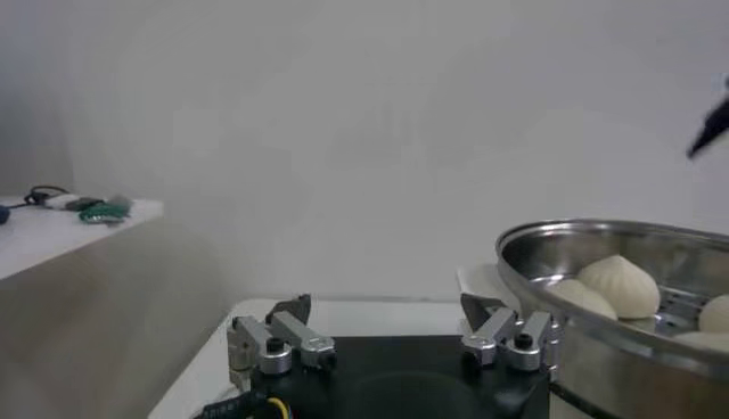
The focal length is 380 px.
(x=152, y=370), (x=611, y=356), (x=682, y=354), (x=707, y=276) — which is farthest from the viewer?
(x=152, y=370)

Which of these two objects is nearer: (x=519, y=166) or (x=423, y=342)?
(x=423, y=342)

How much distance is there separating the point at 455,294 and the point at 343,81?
1.442 feet

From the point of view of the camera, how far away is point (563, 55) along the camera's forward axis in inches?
23.48

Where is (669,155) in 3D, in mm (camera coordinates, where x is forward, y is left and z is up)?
(634, -516, 99)

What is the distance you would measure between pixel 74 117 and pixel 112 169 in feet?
0.35

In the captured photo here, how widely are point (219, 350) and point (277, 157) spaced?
0.33 meters

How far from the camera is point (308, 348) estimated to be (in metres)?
0.16

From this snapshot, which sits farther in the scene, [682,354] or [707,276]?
[707,276]

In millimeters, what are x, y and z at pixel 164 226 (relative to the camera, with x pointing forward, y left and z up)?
(710, 388, -25)

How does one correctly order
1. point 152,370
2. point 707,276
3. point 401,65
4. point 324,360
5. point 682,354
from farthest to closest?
point 152,370
point 401,65
point 707,276
point 682,354
point 324,360

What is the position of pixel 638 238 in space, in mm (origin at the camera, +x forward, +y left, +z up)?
(441, -322, -30)

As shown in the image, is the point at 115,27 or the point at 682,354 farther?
the point at 115,27

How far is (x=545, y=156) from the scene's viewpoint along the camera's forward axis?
25.29 inches

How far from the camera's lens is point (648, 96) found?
1.999ft

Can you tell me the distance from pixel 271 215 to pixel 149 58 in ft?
1.10

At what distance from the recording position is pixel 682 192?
0.65 m

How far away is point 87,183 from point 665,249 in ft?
3.01

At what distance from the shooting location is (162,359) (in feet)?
2.58

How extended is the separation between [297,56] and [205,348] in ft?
1.60

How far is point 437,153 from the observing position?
0.65m

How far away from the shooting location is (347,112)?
0.64m

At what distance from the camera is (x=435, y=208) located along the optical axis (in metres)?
0.68
